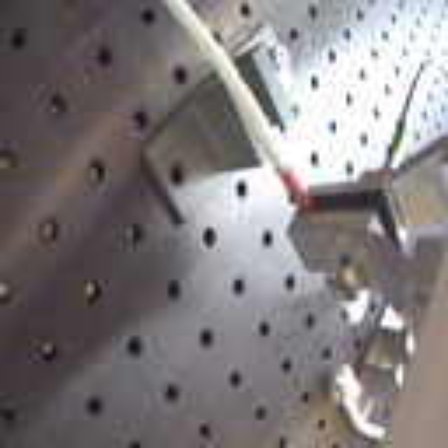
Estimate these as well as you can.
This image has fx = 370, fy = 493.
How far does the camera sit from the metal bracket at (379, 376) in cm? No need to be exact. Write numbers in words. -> Twenty-three centimetres
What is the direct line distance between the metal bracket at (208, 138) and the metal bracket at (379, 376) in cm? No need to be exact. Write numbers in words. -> Seventeen centimetres
